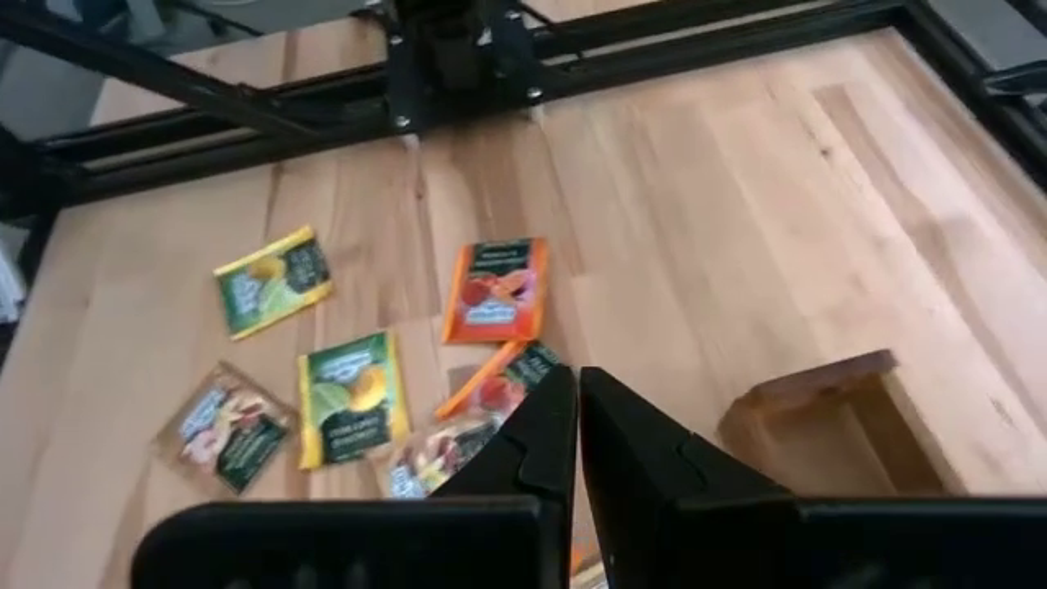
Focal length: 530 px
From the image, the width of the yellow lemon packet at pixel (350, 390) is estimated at 6.6 cm.
